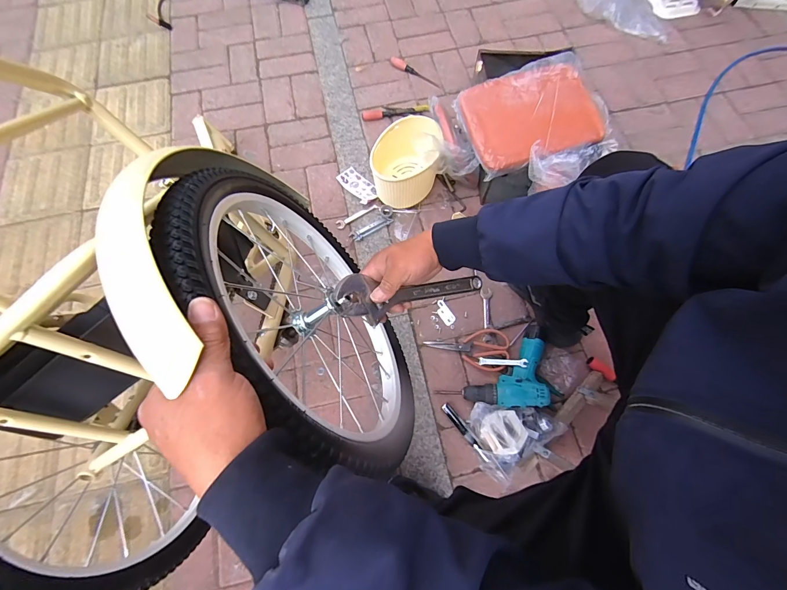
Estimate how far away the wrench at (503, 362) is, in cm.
80.6
